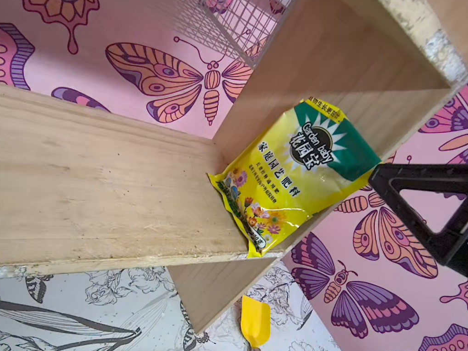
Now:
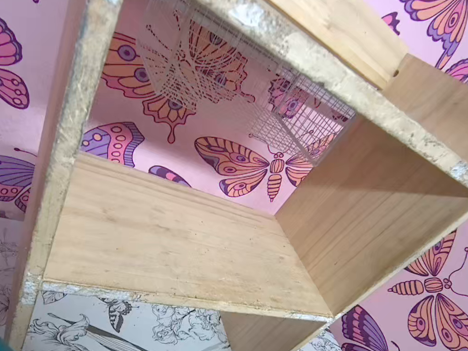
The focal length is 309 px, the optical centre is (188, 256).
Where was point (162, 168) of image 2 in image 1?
[70, 90]
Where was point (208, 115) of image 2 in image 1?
[117, 11]
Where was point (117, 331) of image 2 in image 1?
[40, 301]
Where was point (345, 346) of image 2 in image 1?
[295, 270]
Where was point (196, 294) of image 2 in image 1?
[112, 252]
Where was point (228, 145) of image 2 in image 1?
[150, 54]
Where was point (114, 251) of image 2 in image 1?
out of view
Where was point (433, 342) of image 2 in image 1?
[376, 255]
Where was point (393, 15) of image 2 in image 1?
out of view
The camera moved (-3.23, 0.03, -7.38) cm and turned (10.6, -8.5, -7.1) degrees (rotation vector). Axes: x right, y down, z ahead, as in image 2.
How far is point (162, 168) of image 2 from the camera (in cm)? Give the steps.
Same point in image 1: (70, 90)
Lens distortion: small, but non-square pixels can throw off triangulation
Depth ≈ 58.0 cm
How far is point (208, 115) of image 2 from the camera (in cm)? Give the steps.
Same point in image 1: (117, 11)
Lens distortion: small, but non-square pixels can throw off triangulation
Depth ≈ 53.8 cm
